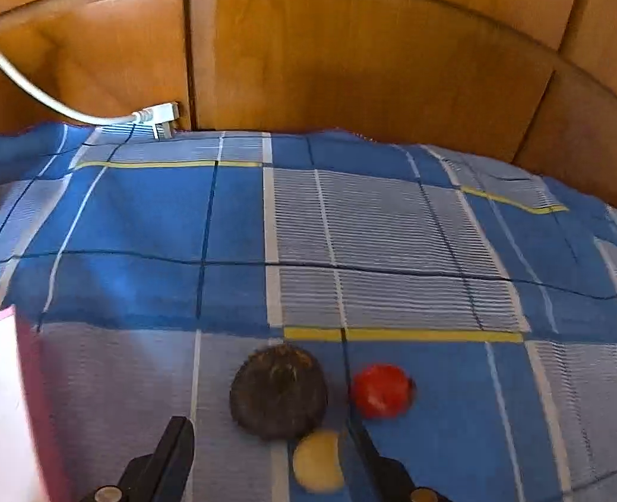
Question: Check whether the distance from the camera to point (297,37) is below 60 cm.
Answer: yep

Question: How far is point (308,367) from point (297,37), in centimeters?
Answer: 29.1

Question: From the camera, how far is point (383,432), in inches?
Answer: 6.3

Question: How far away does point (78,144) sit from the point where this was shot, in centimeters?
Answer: 29.7

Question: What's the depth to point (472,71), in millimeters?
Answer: 331

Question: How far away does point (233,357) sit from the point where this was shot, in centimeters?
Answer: 17.3

